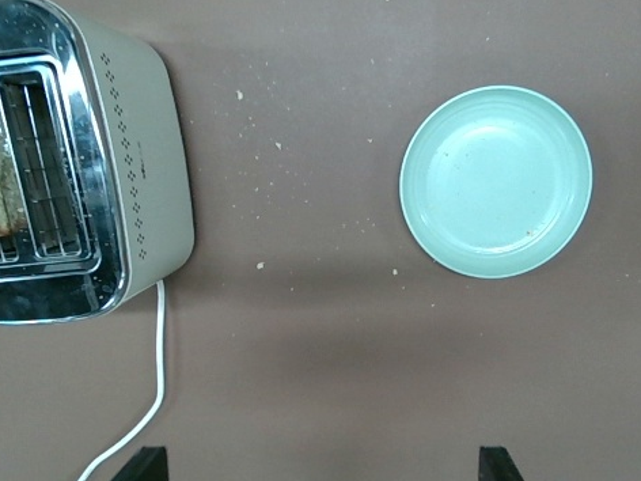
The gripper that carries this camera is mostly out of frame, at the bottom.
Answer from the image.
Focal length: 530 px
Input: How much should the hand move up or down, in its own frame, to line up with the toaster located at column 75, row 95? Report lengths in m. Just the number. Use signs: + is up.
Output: 0.162
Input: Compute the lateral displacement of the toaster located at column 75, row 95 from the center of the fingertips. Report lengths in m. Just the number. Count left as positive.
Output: 0.198
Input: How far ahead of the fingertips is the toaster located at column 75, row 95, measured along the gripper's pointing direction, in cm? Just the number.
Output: 23.4
